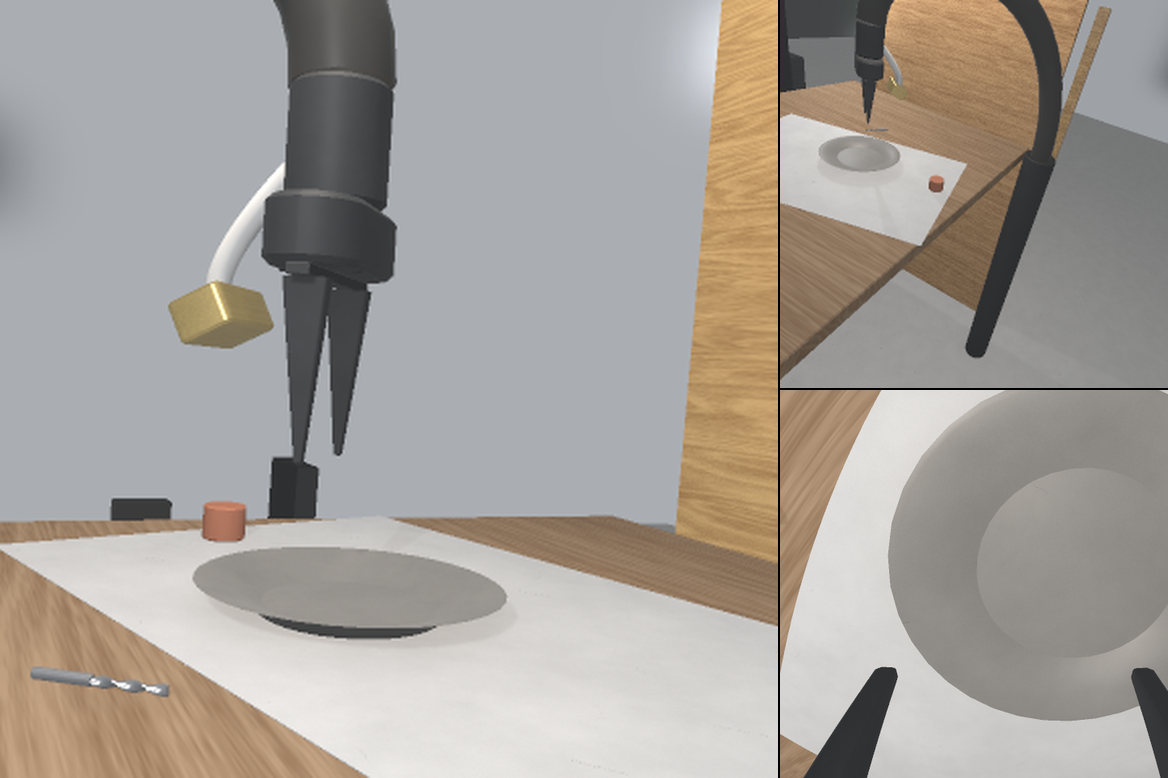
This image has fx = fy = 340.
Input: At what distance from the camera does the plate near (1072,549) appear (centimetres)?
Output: Roughly 14.8 cm.
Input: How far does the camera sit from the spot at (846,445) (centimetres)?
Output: Approximately 14.2 cm.
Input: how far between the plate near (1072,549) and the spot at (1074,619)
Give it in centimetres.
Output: I'd say 3.7 cm.
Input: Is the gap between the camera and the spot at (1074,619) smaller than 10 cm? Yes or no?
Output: No
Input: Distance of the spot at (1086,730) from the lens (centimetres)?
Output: Looks like 20.9 cm.
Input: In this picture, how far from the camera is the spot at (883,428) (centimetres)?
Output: Around 13.7 cm.
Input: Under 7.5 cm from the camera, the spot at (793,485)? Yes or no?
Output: No
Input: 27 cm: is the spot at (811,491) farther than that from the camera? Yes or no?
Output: No
